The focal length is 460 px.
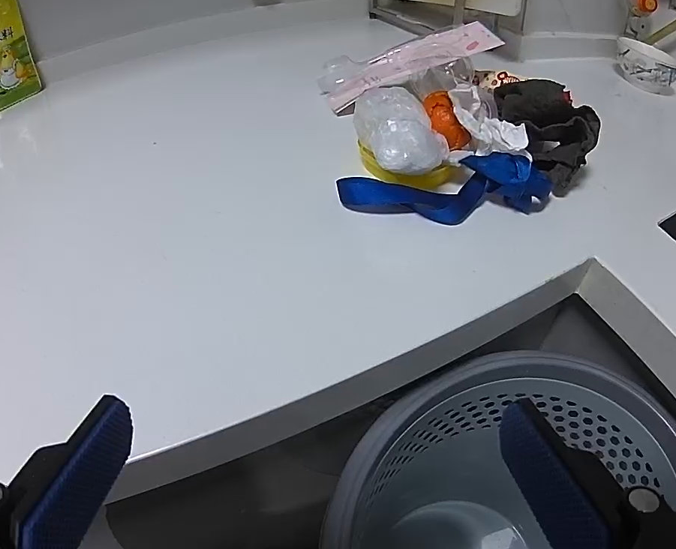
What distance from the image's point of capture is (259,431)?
0.686 feet

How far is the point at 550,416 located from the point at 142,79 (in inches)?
22.59

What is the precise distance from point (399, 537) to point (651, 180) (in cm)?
44.0

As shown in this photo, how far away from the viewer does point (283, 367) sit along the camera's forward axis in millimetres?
218

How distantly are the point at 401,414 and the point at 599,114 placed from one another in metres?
0.432

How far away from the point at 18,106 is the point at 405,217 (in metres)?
0.537

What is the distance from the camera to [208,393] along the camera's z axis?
0.674ft

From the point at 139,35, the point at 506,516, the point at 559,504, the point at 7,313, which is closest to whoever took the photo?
the point at 559,504

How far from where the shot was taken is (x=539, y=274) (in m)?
0.268

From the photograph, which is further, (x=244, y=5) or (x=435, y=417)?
(x=244, y=5)

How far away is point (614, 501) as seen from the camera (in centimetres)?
6.6

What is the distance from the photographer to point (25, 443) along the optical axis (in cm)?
17.5

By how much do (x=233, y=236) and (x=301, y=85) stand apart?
257mm

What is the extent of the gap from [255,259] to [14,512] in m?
0.219

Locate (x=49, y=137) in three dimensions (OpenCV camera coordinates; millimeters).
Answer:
(-301, -144, 399)

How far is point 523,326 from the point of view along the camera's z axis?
0.317 metres

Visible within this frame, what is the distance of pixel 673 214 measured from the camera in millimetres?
324

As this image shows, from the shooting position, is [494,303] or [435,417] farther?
[435,417]

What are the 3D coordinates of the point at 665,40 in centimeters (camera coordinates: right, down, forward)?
(59.1, -41.3, 58.8)

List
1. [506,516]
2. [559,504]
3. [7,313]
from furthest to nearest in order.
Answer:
1. [506,516]
2. [7,313]
3. [559,504]

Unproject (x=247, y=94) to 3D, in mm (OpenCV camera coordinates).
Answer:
(-93, -189, 449)

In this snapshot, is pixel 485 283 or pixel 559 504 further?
pixel 485 283

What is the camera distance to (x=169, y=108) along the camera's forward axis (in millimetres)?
431
